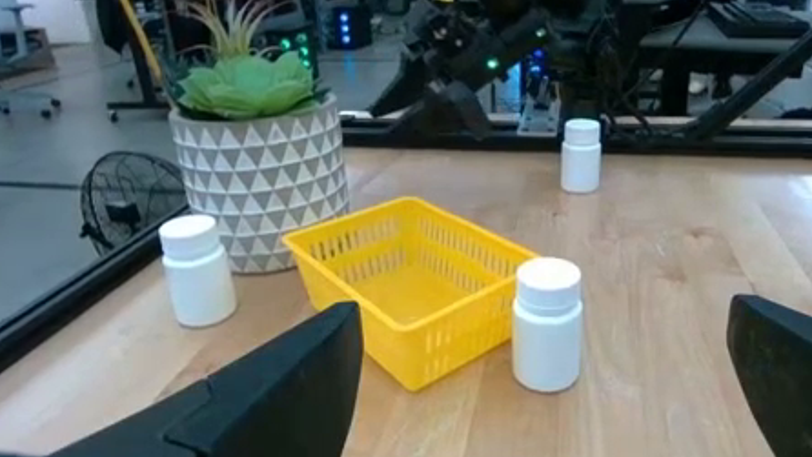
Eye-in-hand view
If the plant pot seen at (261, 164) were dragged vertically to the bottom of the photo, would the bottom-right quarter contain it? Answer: No.
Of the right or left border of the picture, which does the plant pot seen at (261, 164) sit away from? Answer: Right.
